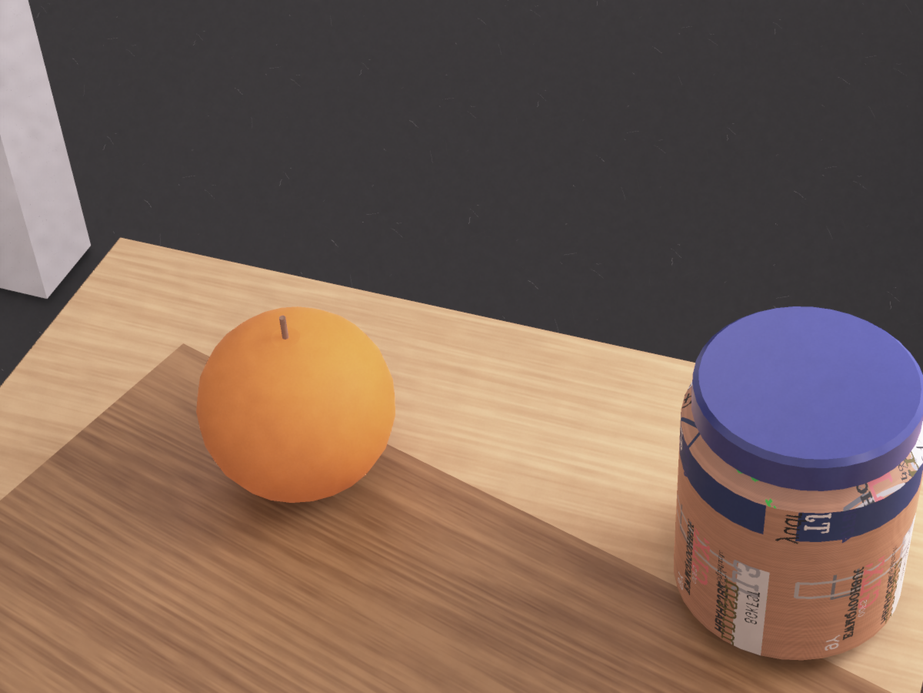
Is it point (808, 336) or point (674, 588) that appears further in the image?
point (674, 588)

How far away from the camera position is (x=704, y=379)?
0.589 metres

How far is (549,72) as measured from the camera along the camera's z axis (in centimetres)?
248.3

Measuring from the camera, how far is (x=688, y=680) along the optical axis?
0.627 metres

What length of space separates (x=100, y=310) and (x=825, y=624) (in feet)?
1.196

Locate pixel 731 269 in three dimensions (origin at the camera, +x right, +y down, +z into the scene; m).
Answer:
(0.334, -0.095, 2.148)

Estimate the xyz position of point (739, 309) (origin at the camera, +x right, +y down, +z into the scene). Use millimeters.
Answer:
(336, -44, 2094)

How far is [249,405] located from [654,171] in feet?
5.580

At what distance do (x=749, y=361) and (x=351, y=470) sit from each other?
6.54 inches

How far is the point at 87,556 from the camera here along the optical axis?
2.248 ft

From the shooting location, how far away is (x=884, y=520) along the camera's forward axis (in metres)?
0.582

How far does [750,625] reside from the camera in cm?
61.8

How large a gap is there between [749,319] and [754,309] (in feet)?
4.936

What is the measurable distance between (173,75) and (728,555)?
204.9 centimetres

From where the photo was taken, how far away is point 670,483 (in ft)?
2.288

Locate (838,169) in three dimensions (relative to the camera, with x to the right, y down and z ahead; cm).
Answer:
(49.7, -23.4, 228.5)

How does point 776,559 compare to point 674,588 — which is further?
point 674,588

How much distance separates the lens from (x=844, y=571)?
0.592m

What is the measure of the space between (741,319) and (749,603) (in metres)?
0.100

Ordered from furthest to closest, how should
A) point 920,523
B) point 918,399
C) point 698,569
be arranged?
point 920,523
point 698,569
point 918,399

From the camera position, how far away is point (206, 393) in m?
0.670

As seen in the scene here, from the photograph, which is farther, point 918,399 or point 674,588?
point 674,588

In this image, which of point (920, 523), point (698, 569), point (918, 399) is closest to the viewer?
point (918, 399)
